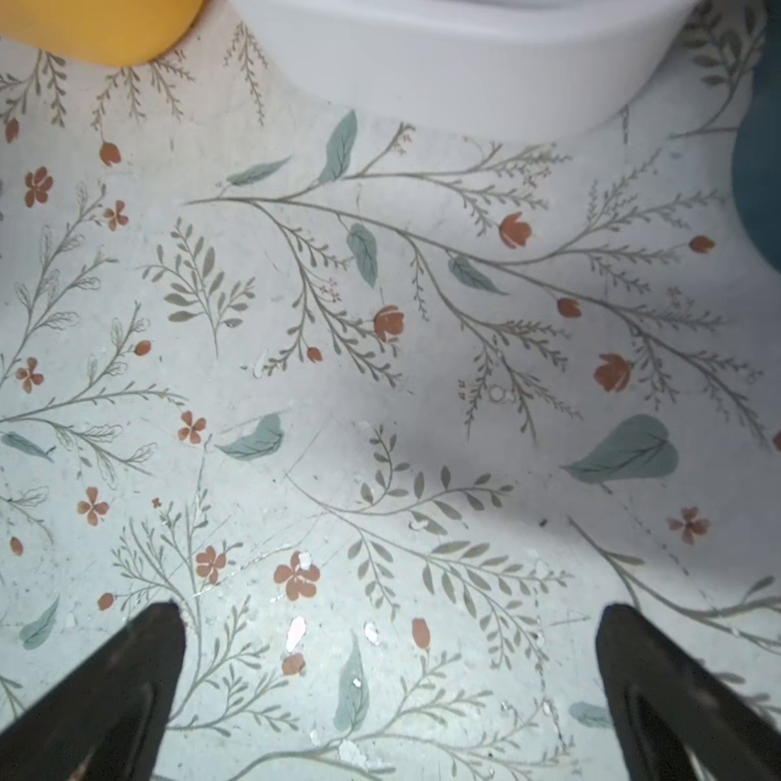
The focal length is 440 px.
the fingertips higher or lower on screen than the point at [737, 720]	Higher
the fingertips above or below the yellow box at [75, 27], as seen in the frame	Below
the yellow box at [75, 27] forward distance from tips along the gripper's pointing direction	0.14 metres
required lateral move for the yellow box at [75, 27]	Left
